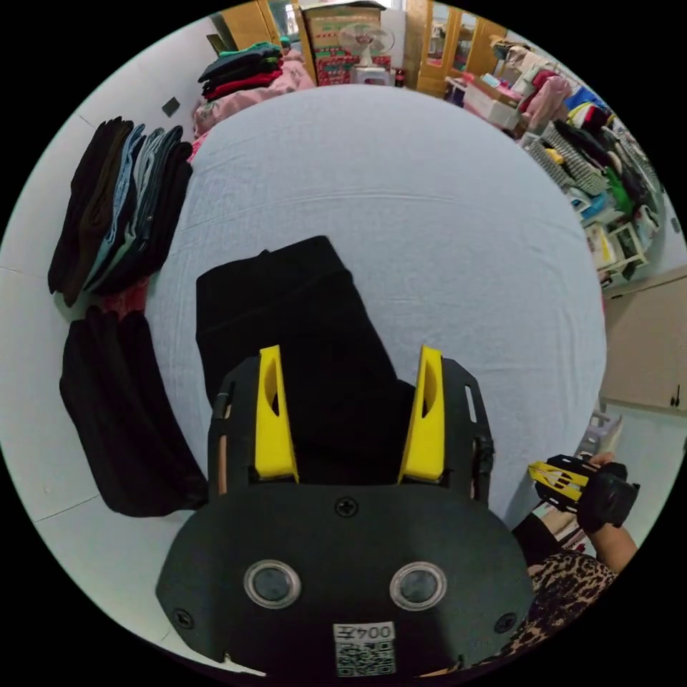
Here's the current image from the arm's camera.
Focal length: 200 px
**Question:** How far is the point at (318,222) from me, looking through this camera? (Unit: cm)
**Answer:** Around 32.1 centimetres.

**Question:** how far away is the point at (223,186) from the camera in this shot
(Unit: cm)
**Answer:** Looks like 34.1 centimetres.

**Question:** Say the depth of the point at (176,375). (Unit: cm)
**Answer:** The depth is 31.4 centimetres.

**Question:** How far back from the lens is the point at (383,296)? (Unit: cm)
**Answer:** Close to 31.1 centimetres.

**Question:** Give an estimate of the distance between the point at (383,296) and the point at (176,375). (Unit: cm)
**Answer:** They're about 41.7 centimetres apart.

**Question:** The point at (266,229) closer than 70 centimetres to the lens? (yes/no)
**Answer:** yes

